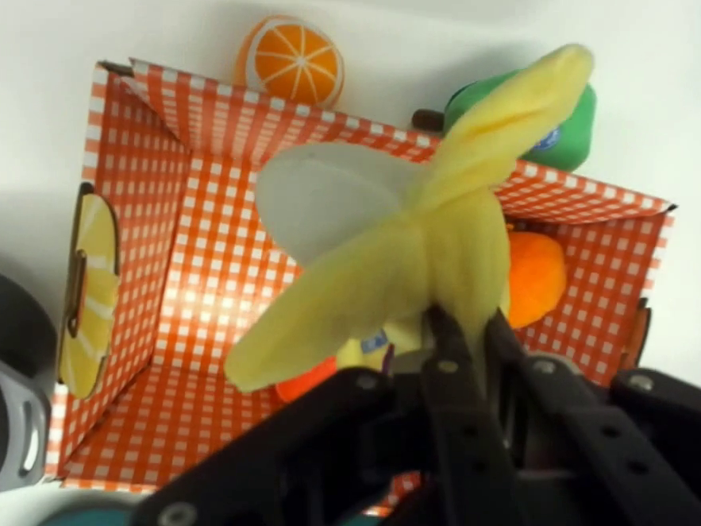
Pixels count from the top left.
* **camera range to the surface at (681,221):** 15.6 in.
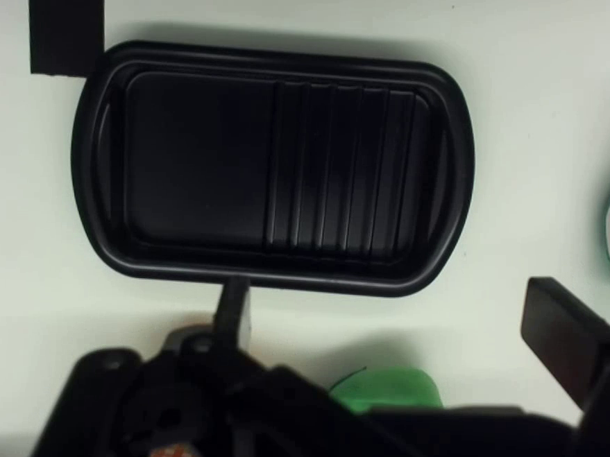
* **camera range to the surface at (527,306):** 6.3 in.
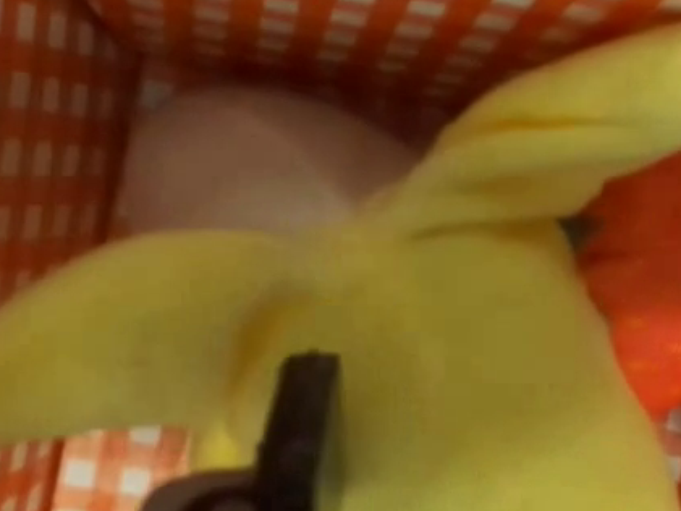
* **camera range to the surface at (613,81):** 6.4 in.
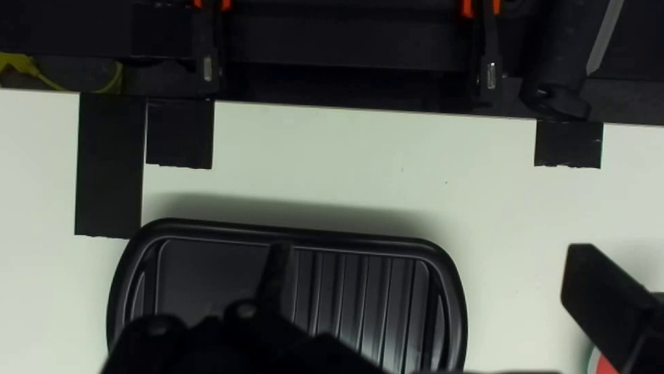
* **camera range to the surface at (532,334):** 15.4 in.
